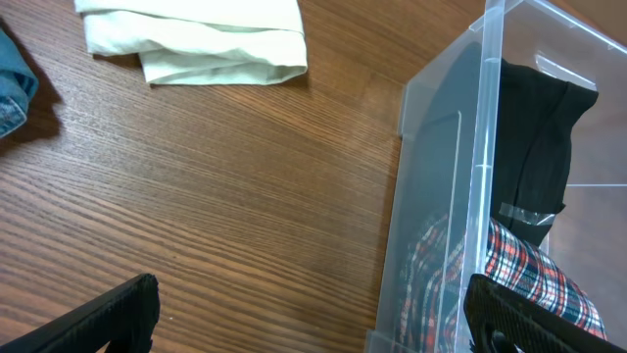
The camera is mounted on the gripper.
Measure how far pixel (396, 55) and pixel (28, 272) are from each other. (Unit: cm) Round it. Straight-line distance, pixel (396, 55) to pixel (28, 272): 39 centimetres.
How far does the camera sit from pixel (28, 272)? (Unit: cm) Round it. The estimated depth of pixel (28, 272) from the camera is 23 centimetres.
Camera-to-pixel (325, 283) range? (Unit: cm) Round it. The estimated depth of pixel (325, 283) from the camera is 30 centimetres.
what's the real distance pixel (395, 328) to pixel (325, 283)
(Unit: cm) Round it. The Euclidean distance from pixel (395, 328) to pixel (325, 283) measures 7 centimetres.
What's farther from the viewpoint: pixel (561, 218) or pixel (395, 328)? Out of pixel (561, 218) and pixel (395, 328), the one further from the camera is pixel (561, 218).
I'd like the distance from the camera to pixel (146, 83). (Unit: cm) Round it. Pixel (146, 83) sits 27 centimetres from the camera.
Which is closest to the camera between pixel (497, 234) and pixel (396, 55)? Between pixel (396, 55) and pixel (497, 234), the nearer to the camera turns out to be pixel (497, 234).
